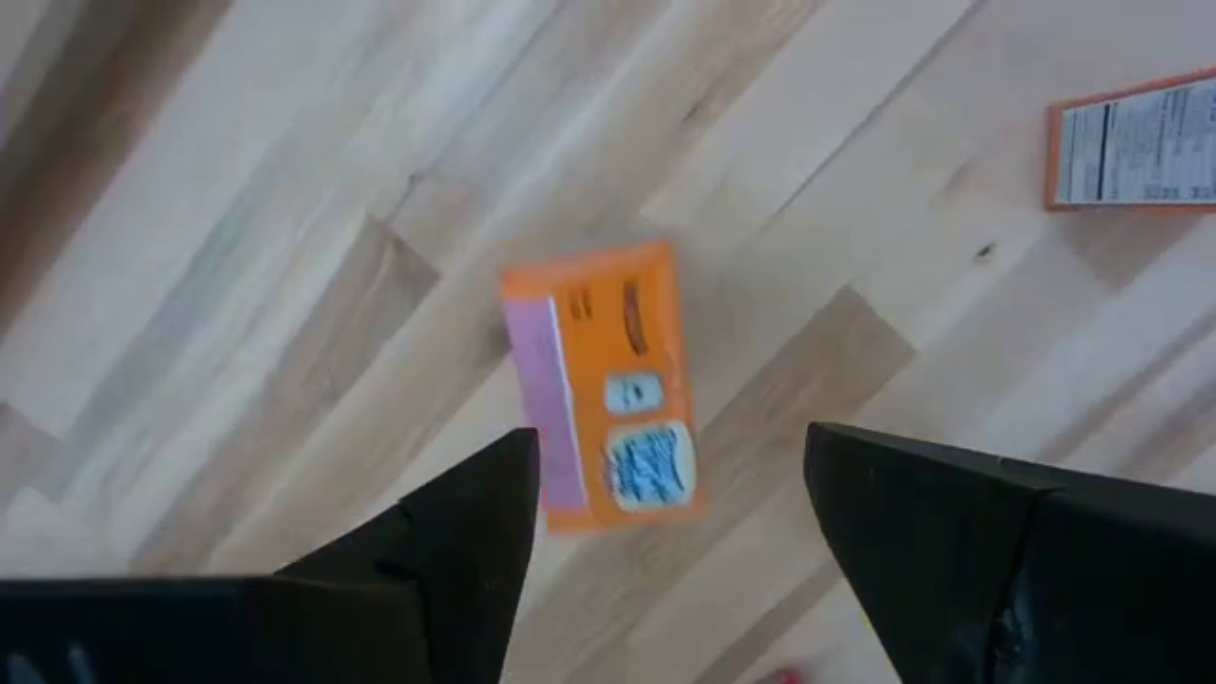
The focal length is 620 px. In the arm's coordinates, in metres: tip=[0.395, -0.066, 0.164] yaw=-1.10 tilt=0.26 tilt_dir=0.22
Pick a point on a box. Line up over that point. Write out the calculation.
Box: pixel (593, 303)
Where the gripper would land: (644, 408)
Offset right in the image ≈ -0.012 m
Offset up in the image ≈ 0.026 m
Image right, in the arm's axes = (cos(yaw), sin(yaw)) = (cos(-1.10), sin(-1.10)) = (0.454, -0.891)
Image up, in the arm's axes = (-sin(yaw), cos(yaw)) = (0.891, 0.454)
Move = offset right * image right + offset up * image up = -0.012 * (0.454, -0.891) + 0.026 * (0.891, 0.454) = (0.018, 0.022) m
Target = tip + move = (0.395, -0.066) + (0.018, 0.022) = (0.413, -0.044) m
Distance to move = sqrt(0.018^2 + 0.022^2) = 0.028 m
Lined up before moving (within 0.02 m)? 0.028 >= 0.02, so no
